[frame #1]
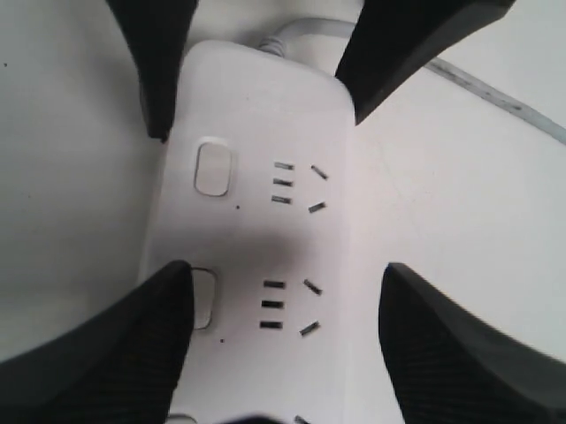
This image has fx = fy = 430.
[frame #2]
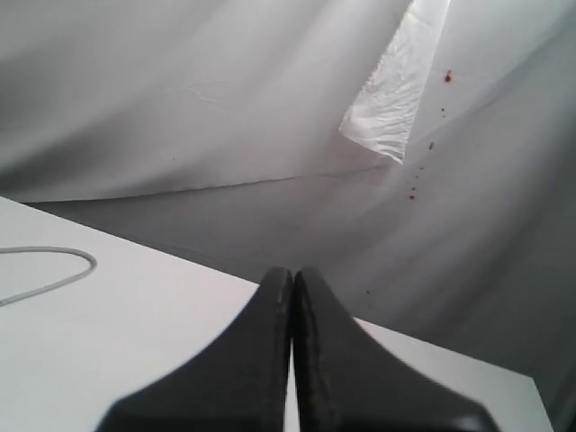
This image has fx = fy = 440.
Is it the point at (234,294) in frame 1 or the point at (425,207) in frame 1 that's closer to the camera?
point at (234,294) in frame 1

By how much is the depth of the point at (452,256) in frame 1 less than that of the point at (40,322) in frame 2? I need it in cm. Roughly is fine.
33

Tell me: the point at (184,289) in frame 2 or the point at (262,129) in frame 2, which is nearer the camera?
point at (184,289) in frame 2

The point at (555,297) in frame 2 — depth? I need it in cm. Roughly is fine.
89

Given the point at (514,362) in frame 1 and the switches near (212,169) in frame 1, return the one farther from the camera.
switches near (212,169) in frame 1

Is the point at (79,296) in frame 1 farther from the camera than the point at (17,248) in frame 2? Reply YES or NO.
NO

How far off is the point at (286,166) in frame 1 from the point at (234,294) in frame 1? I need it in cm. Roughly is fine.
5

